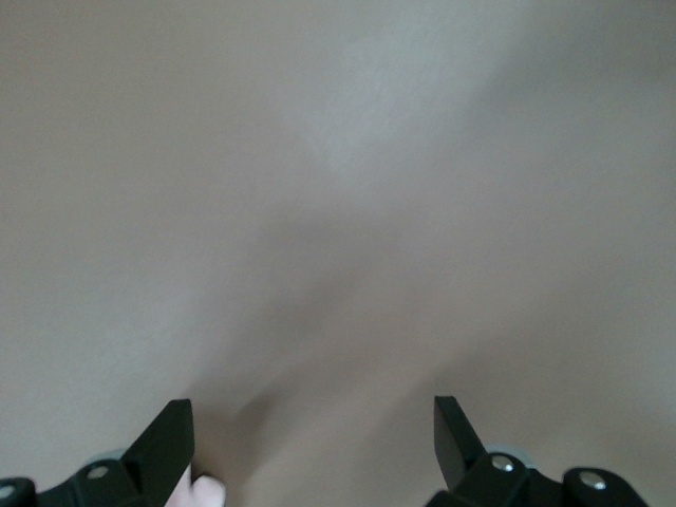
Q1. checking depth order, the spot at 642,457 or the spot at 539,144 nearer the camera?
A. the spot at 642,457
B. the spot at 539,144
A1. B.

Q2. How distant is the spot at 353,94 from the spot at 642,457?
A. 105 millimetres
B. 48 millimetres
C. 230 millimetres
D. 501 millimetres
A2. D.

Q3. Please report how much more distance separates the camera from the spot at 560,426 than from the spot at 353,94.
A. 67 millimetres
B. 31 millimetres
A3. A.

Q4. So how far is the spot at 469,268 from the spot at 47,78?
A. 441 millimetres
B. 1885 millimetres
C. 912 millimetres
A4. A.

